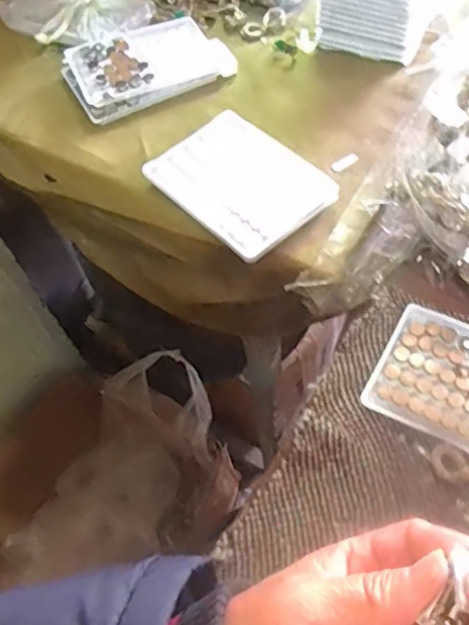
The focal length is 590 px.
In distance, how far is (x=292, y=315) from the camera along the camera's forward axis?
547 mm

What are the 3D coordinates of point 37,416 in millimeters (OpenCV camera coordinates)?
(-319, 170, 982)

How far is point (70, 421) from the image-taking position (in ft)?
3.472

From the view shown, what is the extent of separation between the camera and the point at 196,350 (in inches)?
39.27

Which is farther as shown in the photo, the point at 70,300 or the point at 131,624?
the point at 70,300

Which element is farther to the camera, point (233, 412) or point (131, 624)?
point (233, 412)

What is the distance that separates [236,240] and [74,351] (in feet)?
1.995

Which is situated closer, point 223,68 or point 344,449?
point 344,449

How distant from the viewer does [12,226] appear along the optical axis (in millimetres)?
1102

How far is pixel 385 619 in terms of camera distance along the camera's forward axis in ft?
0.648

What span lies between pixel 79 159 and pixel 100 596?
1.301ft

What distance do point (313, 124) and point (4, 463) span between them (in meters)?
0.716

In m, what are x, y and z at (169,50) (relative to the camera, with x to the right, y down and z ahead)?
(-0.063, -0.258, 0.592)

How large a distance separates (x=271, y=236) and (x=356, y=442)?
160mm

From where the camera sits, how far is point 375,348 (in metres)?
0.428

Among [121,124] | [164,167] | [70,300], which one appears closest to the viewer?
[164,167]

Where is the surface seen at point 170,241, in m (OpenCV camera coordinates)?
(-0.051, -0.057, 0.487)

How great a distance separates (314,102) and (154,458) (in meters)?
0.654

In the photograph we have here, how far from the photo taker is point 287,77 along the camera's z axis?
1.887ft

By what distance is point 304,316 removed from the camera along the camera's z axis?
1.783 ft

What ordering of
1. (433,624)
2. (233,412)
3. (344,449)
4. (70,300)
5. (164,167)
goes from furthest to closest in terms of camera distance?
(70,300) > (233,412) > (164,167) > (344,449) > (433,624)

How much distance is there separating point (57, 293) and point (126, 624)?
1.097 meters

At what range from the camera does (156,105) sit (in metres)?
0.558
